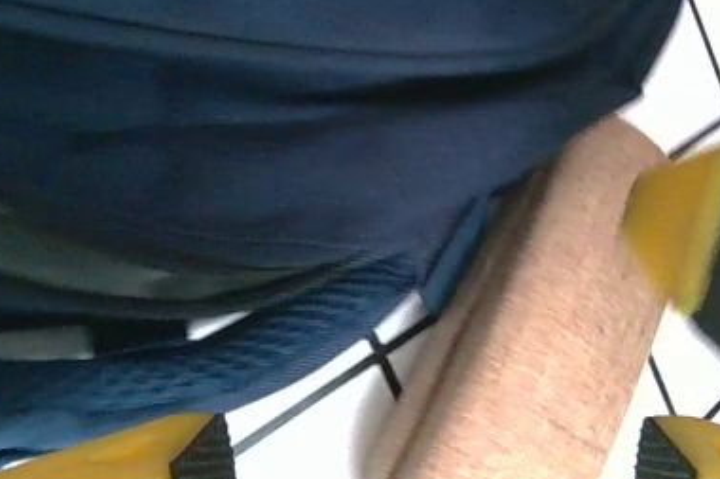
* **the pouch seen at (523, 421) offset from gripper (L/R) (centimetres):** right: 2.6
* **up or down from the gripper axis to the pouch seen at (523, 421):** down
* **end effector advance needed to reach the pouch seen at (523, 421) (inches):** 3.5
